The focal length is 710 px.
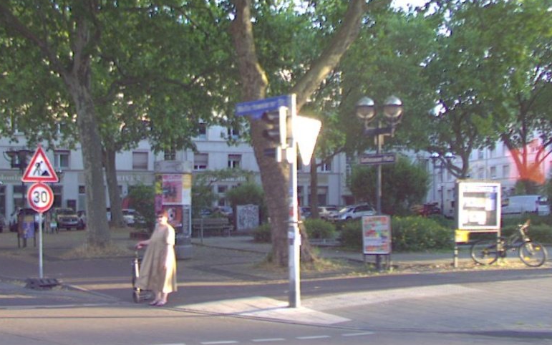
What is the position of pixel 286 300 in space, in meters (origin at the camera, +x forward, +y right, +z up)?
(12.40, 0.16, -2.14)

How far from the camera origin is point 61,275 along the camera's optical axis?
16.6 meters

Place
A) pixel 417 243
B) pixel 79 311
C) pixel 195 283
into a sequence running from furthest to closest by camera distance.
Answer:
pixel 417 243 → pixel 195 283 → pixel 79 311

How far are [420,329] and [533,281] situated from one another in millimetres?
5665

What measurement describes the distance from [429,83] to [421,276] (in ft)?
132

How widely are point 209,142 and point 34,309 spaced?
196 feet

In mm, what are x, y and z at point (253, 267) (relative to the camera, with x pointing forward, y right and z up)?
(17681, -575, -2280)

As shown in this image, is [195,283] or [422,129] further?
[422,129]

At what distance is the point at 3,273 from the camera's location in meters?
17.7

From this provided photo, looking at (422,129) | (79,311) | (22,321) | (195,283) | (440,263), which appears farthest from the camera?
(422,129)

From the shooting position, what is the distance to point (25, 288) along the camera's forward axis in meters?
14.4

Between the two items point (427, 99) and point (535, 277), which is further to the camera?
point (427, 99)

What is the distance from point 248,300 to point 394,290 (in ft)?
9.33

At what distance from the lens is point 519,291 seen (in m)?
13.1

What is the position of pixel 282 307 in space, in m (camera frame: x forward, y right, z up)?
(11.64, 0.08, -2.13)

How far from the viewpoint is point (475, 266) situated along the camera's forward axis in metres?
17.8

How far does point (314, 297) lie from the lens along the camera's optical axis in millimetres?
12732

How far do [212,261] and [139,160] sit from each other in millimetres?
48336

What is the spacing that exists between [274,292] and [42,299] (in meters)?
4.44

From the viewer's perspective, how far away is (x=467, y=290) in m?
13.2

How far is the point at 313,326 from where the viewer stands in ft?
34.0

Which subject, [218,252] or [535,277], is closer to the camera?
[535,277]

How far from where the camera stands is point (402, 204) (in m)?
37.5
